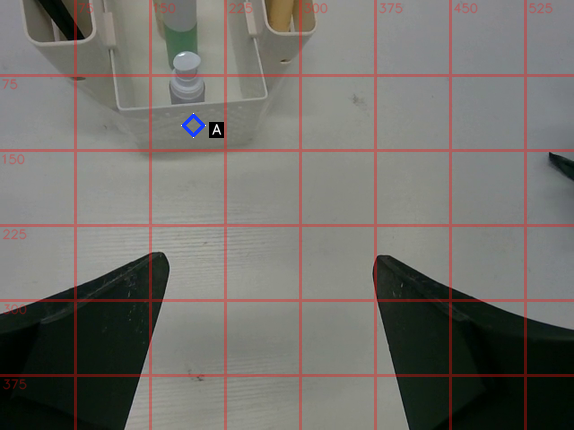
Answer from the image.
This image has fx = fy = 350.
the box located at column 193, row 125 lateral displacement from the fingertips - Left: 7.6 cm
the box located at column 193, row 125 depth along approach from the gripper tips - 17.9 cm
